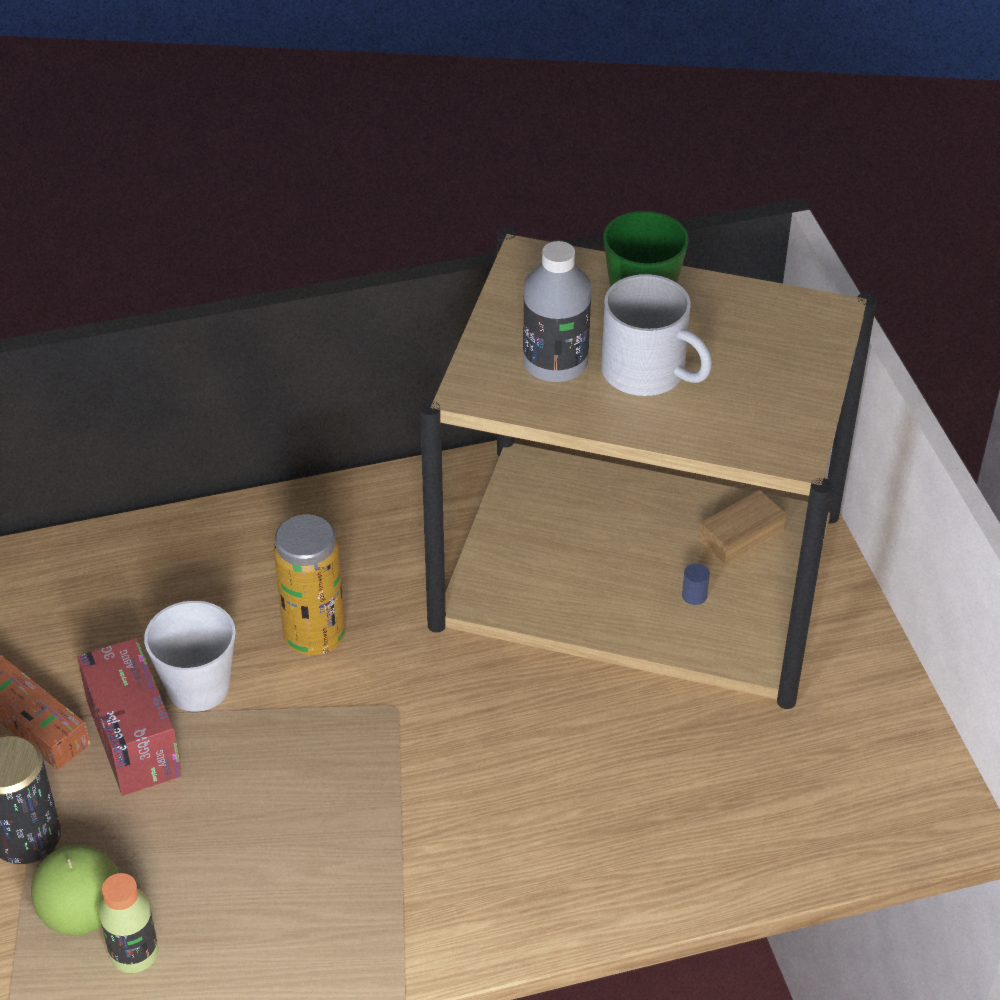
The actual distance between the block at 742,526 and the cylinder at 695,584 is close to 0.10 m.
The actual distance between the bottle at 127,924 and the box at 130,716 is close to 0.23 m.
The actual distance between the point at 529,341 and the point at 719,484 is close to 0.43 m.
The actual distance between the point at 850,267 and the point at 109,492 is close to 2.02 m.
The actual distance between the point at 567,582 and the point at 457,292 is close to 0.33 m.
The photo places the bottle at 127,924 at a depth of 1.85 m.
